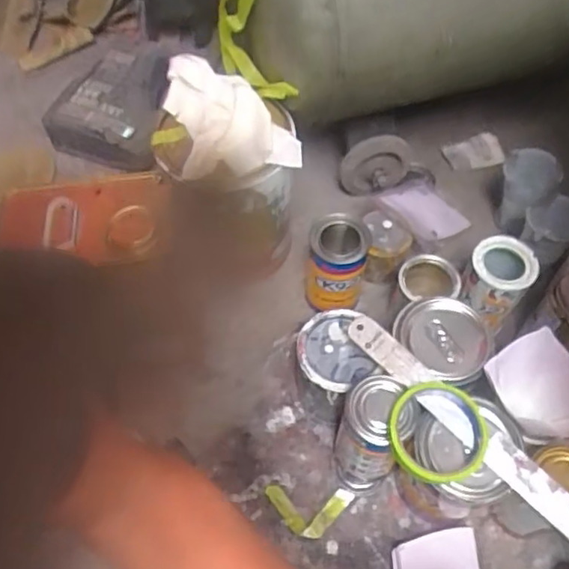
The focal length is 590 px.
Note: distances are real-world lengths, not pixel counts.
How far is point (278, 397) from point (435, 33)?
0.46 m

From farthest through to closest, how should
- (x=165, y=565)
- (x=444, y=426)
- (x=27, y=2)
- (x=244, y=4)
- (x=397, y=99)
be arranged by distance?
(x=27, y=2), (x=397, y=99), (x=244, y=4), (x=444, y=426), (x=165, y=565)

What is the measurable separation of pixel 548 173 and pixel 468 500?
47.4cm

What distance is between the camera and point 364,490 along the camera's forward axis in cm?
67.9

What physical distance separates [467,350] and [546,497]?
16.5cm

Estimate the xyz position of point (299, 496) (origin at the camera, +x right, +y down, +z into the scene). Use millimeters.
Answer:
(18, 247, 681)

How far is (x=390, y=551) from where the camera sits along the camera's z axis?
65.1 cm

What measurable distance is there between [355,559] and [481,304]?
33.3cm

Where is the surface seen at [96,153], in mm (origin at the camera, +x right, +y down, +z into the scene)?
(-288, -201, 910)

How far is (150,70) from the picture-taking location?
0.93 metres

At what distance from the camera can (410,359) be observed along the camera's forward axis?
611 mm

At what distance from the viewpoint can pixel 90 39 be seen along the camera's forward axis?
1.07m

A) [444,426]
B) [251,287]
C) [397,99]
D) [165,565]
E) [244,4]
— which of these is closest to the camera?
[165,565]

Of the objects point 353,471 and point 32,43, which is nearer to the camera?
point 353,471

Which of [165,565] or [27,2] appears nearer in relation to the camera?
[165,565]

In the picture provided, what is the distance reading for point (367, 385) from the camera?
60.2 cm

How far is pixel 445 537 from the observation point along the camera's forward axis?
646 mm

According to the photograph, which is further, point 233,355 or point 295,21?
point 233,355

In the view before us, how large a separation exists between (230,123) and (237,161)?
0.163 feet

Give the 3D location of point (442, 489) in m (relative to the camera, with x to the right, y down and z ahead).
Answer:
(0.152, 0.197, 0.563)

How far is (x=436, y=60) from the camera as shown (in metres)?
0.66

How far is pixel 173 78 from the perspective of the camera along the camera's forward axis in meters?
0.67

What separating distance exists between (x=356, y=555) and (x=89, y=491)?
0.41 metres
